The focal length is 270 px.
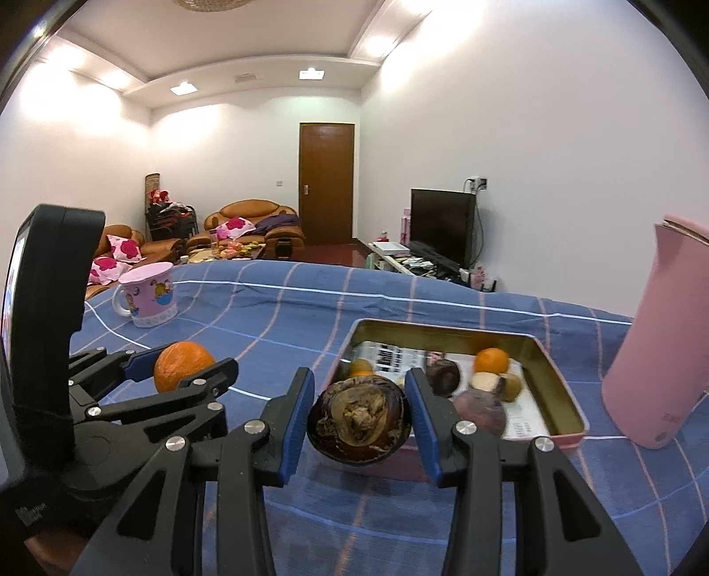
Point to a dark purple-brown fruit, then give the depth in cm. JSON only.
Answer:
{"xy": [359, 414], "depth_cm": 9.6}

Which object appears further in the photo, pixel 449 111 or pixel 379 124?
pixel 379 124

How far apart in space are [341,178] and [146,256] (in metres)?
3.198

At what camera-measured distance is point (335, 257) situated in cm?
381.0

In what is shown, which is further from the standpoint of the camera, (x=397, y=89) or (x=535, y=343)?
(x=397, y=89)

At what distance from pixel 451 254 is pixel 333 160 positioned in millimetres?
3279

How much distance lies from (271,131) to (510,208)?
3888 mm

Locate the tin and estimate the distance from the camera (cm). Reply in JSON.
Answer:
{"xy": [563, 399], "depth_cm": 17.2}

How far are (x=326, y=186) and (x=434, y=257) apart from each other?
10.006ft

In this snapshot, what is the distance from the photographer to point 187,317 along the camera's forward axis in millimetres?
377

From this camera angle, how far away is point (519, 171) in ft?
3.658

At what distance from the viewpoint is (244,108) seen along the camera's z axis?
128.25 inches

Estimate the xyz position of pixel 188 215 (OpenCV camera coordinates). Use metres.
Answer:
(-2.546, -1.362, 3.379)

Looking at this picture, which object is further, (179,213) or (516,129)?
(179,213)

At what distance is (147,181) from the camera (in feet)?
10.407

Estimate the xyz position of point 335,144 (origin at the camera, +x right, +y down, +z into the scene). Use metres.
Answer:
(-0.358, -2.640, 3.897)

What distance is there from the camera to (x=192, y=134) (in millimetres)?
3167

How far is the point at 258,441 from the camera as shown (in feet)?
0.227

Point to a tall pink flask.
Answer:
(660, 337)

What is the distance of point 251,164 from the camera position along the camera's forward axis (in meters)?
3.662
